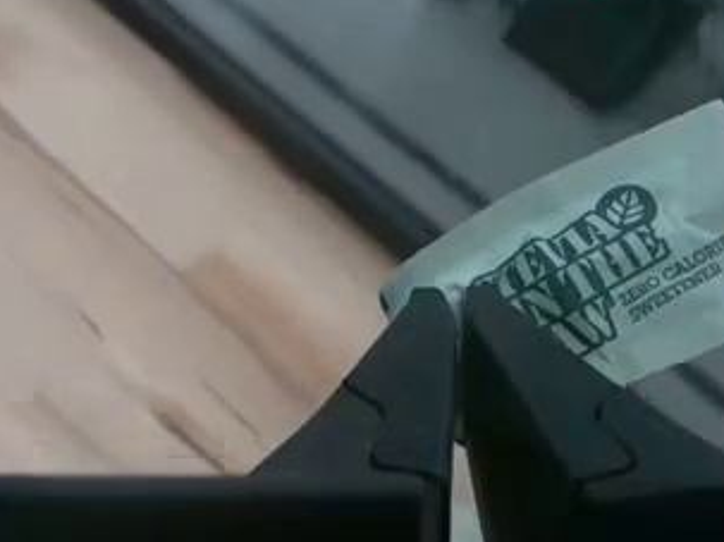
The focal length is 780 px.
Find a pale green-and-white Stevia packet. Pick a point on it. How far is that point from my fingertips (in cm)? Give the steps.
Where the fingertips would meet: at (459, 318), depth ≈ 10.9 cm
Pale green-and-white Stevia packet: at (655, 251), depth ≈ 11.4 cm
Ahead = object depth - fingertip depth = 11.4 - 10.9 = 0.5 cm
Right of the fingertips ≈ 2.9 cm
Down from the fingertips ≈ -0.9 cm
Distance = √(ahead² + right² + down²) = √(0.5² + 2.9² + (-0.9)²) = 3.1 cm
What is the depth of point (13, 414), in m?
0.254
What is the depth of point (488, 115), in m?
2.425
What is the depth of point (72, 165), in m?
0.342
